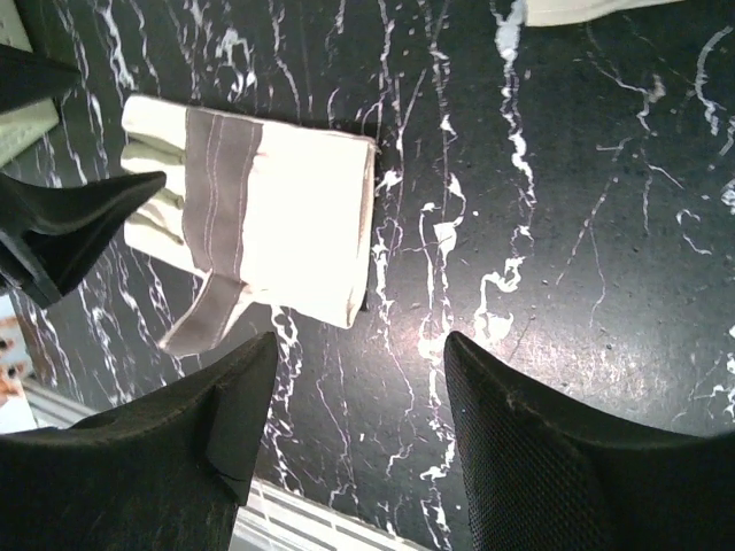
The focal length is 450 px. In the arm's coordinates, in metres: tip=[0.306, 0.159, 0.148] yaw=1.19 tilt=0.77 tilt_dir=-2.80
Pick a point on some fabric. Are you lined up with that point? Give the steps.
Fabric: pixel (261, 211)
Going straight down, the gripper lands at: (489, 254)
Gap right in the picture: about -0.151 m
Gap up in the picture: about 0.013 m
Picture right, in the arm's axes = (cos(yaw), sin(yaw)) = (cos(1.19), sin(1.19)) = (0.372, 0.928)
Picture up, in the arm's axes = (-sin(yaw), cos(yaw)) = (-0.928, 0.372)
Move = gap right * picture right + gap up * picture up = -0.151 * (0.372, 0.928) + 0.013 * (-0.928, 0.372) = (-0.068, -0.135) m
Target = tip + move = (0.306, 0.159) + (-0.068, -0.135) = (0.238, 0.024) m
Length of the move = sqrt((-0.068)^2 + (-0.135)^2) = 0.151 m
Lined up (within 0.02 m)? 0.151 >= 0.02, so no
